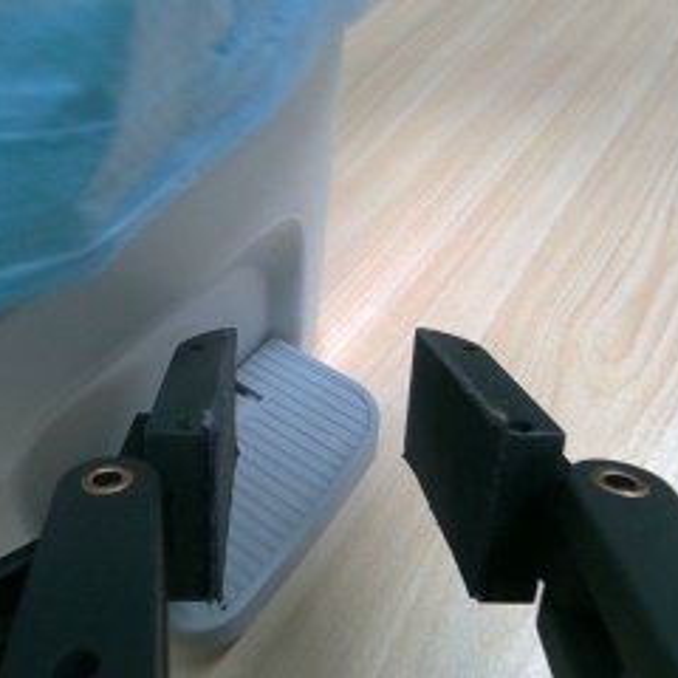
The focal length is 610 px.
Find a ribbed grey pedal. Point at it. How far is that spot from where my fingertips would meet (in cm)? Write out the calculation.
Where the fingertips would meet: at (326, 374), depth ≈ 11.2 cm
Ribbed grey pedal: at (300, 425), depth ≈ 13.8 cm
Ahead = object depth − fingertip depth = 13.8 − 11.2 = 2.6 cm
Right of the fingertips ≈ -0.3 cm
Down from the fingertips ≈ 1.3 cm
Straight-line distance = √(ahead² + right² + down²) = √(2.6² + (-0.3)² + 1.3²) = 2.9 cm
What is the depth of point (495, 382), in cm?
8.1
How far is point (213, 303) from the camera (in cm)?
11.6
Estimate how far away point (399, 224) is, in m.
0.230
